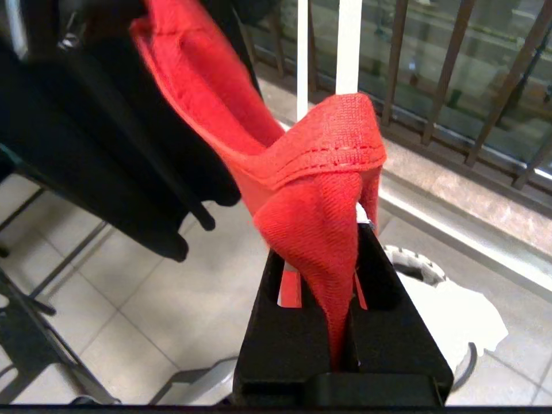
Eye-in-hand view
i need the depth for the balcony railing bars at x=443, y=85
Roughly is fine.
88 cm
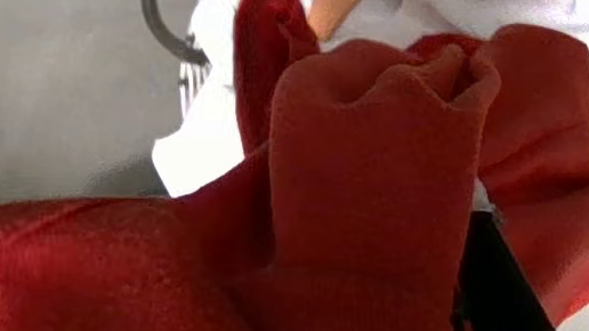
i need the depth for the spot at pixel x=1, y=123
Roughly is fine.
107 cm
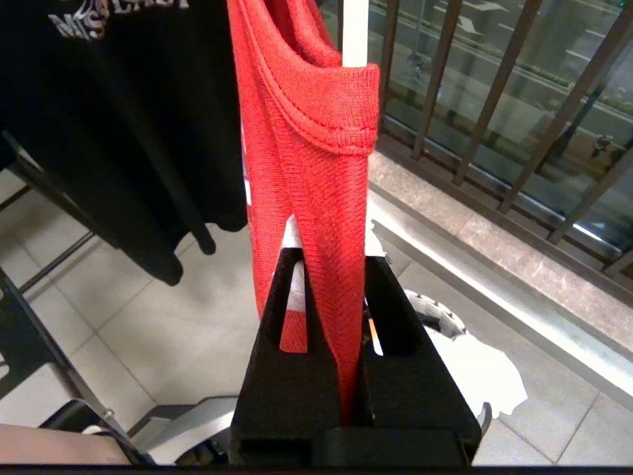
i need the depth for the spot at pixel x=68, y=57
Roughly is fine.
47 cm
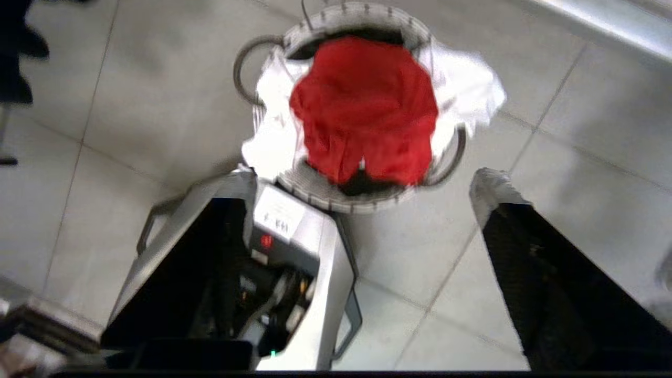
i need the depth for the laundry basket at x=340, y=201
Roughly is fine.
66 cm
